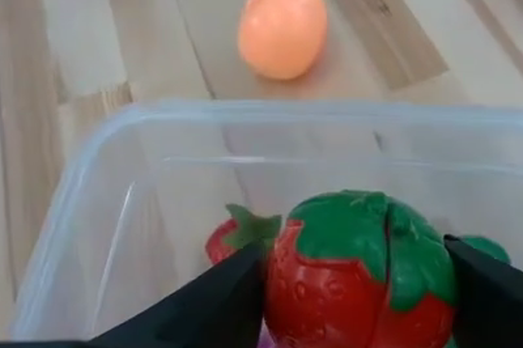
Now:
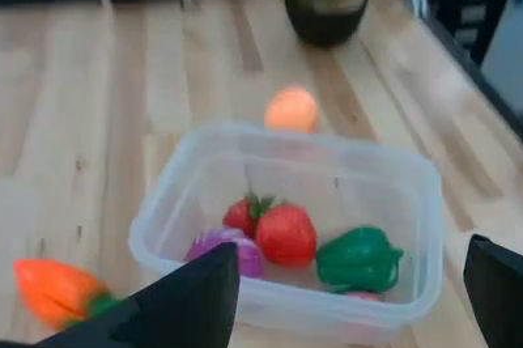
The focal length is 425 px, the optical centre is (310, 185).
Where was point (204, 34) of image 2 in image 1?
out of view
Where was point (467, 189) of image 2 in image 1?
out of view
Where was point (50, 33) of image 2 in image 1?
out of view
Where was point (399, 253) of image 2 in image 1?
out of view
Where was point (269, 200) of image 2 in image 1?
[274, 209]
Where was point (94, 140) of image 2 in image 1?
out of view
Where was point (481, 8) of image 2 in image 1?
out of view
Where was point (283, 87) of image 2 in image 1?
out of view
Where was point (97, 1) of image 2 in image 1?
out of view
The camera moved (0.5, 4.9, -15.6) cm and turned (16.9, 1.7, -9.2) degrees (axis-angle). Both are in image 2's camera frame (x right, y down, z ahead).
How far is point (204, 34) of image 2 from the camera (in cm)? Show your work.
Match in image 1: out of view, so can't triangulate
Depth by eye ≈ 53.5 cm
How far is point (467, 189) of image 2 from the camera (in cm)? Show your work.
Match in image 1: out of view, so can't triangulate
Depth by eye ≈ 38.2 cm
